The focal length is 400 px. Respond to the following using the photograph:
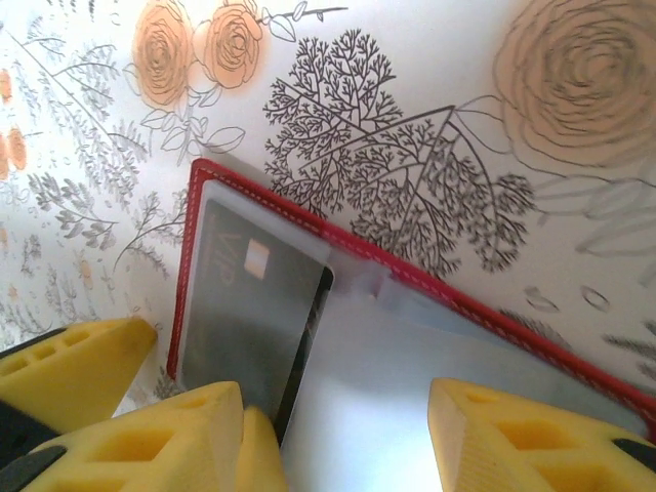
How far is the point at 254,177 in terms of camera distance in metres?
0.14

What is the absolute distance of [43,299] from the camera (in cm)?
28.3

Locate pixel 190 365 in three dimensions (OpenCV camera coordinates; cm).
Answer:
(-5.7, 4.9, 16.2)

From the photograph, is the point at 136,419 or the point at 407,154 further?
the point at 407,154

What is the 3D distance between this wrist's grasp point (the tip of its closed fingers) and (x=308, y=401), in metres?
0.04

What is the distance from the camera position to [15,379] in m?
0.15

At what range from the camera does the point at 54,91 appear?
0.702ft

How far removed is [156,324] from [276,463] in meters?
0.10

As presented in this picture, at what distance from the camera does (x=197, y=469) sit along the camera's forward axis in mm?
66

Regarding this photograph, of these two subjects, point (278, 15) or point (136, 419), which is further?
point (278, 15)

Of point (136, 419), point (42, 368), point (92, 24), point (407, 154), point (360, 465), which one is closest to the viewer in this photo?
point (136, 419)

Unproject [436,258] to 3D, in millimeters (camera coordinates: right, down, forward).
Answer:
(27, 3, 103)

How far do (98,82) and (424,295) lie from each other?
18.0cm

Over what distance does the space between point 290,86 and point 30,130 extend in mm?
213

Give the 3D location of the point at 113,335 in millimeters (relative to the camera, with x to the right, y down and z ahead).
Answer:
(-98, 40, 178)

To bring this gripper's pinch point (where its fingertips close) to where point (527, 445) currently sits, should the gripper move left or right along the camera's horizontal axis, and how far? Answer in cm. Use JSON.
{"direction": "right", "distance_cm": 3.5}

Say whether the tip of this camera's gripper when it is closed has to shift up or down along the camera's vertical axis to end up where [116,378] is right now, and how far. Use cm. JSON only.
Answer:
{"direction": "down", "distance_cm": 2.6}

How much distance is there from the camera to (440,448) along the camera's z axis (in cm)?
8.6

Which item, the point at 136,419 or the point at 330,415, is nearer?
the point at 136,419

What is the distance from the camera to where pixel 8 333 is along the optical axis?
350 millimetres

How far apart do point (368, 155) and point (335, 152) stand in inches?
0.44

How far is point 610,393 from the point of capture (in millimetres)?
83

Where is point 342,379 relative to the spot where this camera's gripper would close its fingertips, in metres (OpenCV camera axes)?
(0.002, 0.005, 0.027)

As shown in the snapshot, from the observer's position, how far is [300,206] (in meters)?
0.13

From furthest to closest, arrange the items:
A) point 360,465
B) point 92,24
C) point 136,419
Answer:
point 92,24
point 360,465
point 136,419

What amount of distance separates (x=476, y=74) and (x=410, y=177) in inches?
1.10
